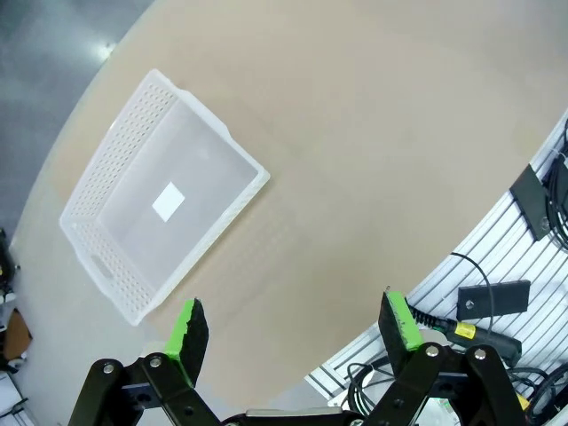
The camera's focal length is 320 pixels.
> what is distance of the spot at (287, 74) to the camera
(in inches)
15.9
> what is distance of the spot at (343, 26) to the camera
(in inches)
15.0
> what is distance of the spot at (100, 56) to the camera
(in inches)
57.8
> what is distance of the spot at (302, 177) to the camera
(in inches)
16.1
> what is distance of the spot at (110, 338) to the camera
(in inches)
53.1
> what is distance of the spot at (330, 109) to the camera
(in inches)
15.5
